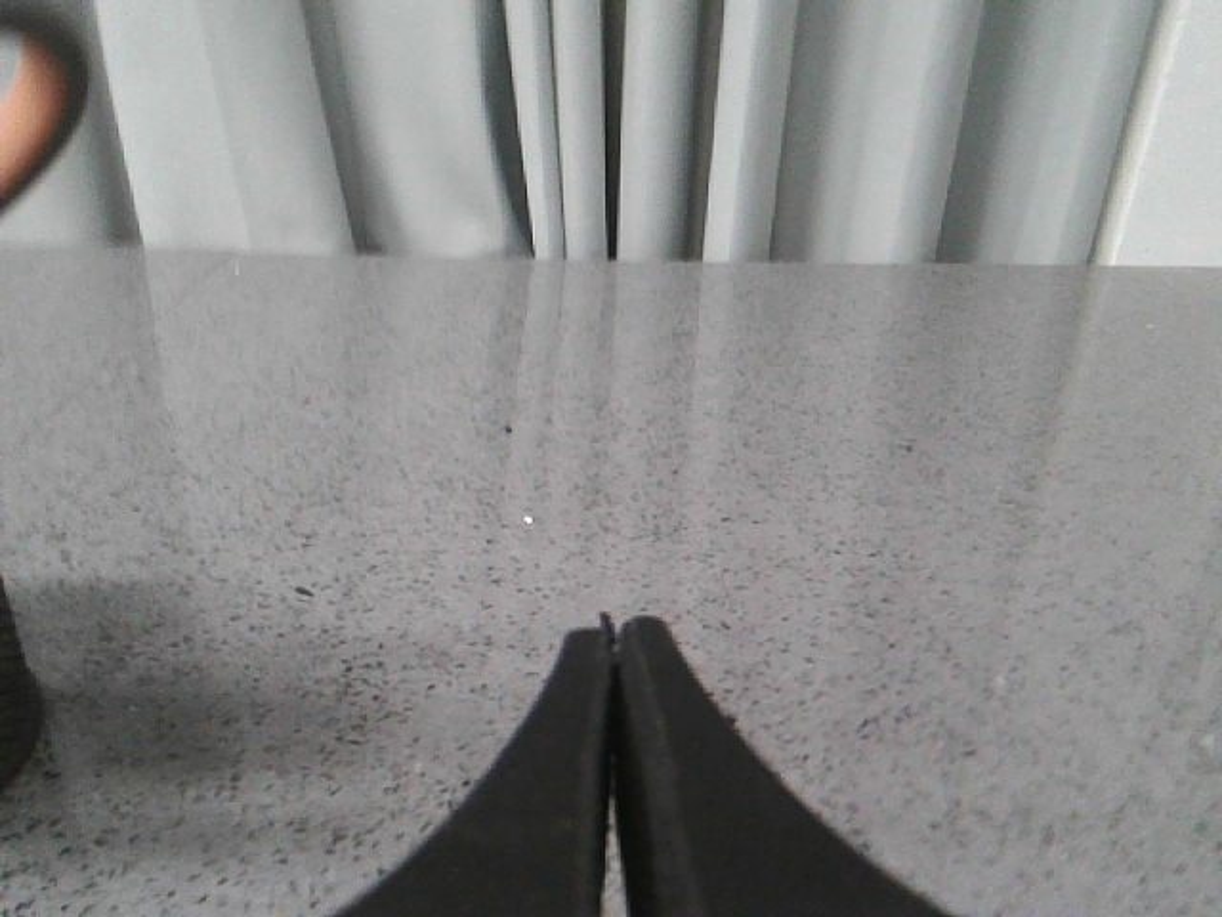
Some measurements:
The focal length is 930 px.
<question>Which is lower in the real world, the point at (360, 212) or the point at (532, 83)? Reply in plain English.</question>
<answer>It's the point at (360, 212).</answer>
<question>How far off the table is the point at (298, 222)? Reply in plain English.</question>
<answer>Its height is 1.8 cm.</answer>
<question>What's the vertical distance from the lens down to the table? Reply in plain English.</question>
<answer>The camera is at 16.3 cm.</answer>
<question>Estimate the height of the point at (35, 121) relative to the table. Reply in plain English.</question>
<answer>Its height is 14.0 cm.</answer>
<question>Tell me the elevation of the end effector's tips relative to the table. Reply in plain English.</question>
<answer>The tips are 8.3 cm up.</answer>
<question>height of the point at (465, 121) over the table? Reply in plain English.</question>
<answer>Its height is 7.6 cm.</answer>
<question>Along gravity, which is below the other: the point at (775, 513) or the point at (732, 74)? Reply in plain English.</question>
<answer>The point at (775, 513) is lower.</answer>
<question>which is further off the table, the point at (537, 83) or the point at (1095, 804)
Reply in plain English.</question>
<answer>The point at (537, 83) is higher.</answer>
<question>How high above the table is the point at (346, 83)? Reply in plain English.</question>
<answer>It's 9.6 cm up.</answer>
